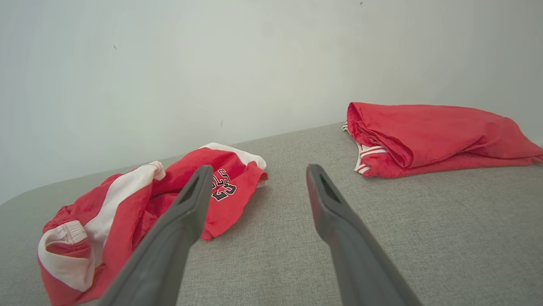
Checking: how far is the red garment at pixel (435, 135) from my camera right now in millimetres? Tell me briefly. Write skip for anything that's not in the picture.
Answer: 293 millimeters from the camera.
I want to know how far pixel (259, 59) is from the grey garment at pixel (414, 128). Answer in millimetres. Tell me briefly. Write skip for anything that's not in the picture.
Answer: skip
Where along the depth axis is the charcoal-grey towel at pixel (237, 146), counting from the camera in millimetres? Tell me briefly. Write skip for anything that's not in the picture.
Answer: skip
